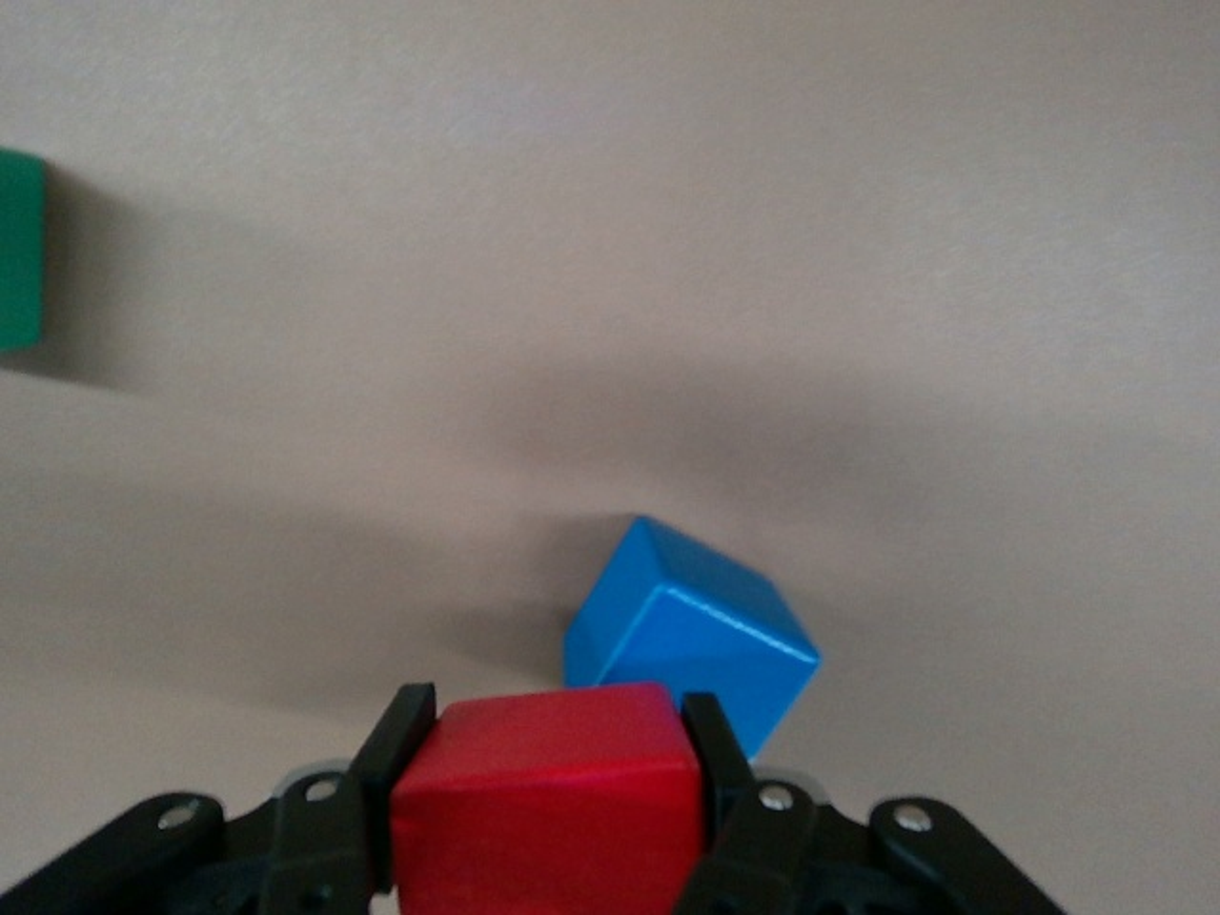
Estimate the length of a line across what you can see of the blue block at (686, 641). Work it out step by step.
Real span ≈ 6.7 cm
Opposite edges: (589, 591), (795, 698)
Span in pixels = √((795 - 589)² + (698 - 591)²) = 232 px
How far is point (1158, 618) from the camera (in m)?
0.25
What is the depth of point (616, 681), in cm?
18.6
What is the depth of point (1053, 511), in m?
0.23
